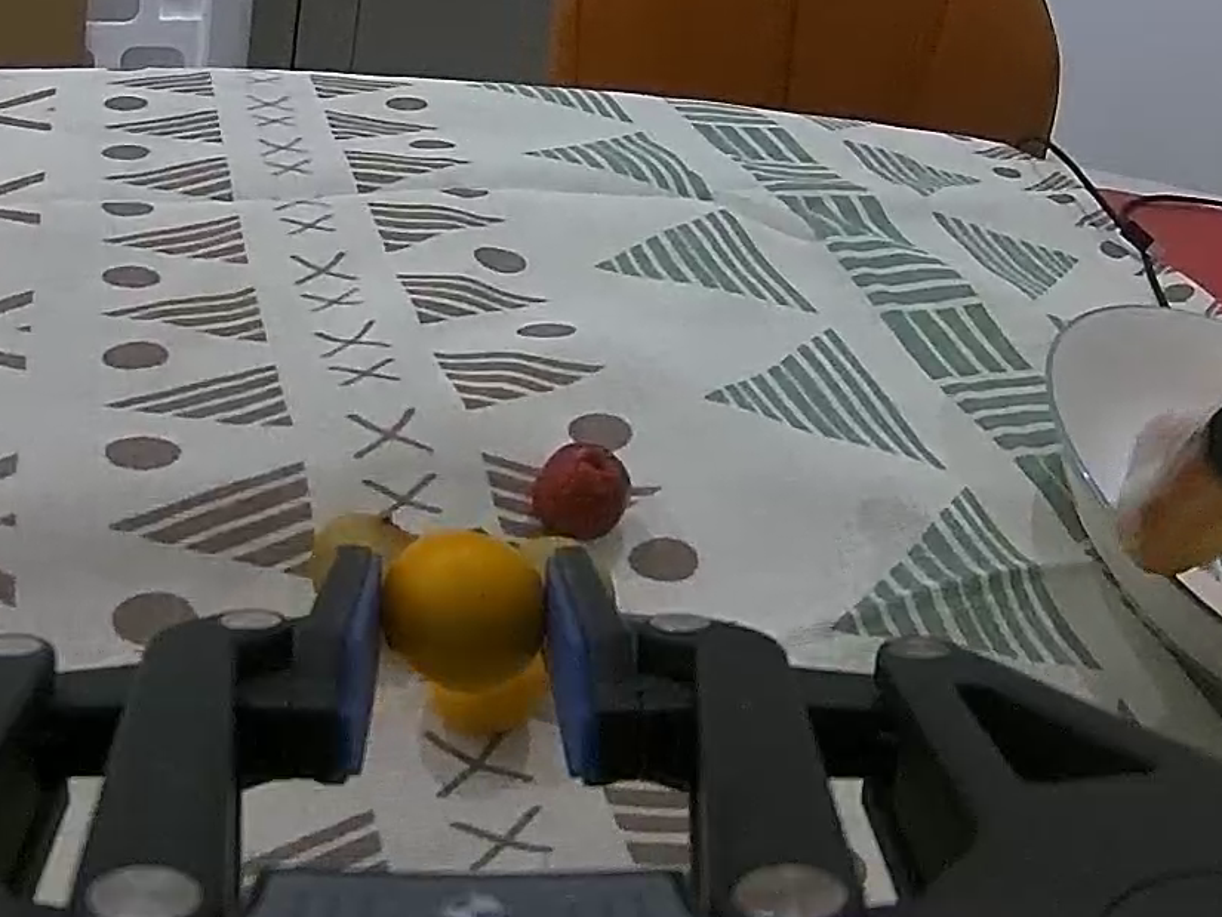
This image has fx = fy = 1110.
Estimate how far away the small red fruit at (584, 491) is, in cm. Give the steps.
Actual span ≈ 2.3 cm
Edges: (536, 479), (625, 502)
Apparent span = √((625 - 536)² + (502 - 479)²) = 92 px
Distance from the camera = focal length × actual span / apparent span = 1110 × 2.3 / 92 = 27.8 cm
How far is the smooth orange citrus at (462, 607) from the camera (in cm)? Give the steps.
Actual span ≈ 2.1 cm
Edges: (462, 529), (462, 689)
Apparent span = 689 - 529 = 160 px
Distance from the camera = focal length × actual span / apparent span = 1110 × 2.1 / 160 = 14.6 cm
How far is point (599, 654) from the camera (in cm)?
10.6
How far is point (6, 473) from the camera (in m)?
0.250
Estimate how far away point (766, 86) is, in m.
0.828
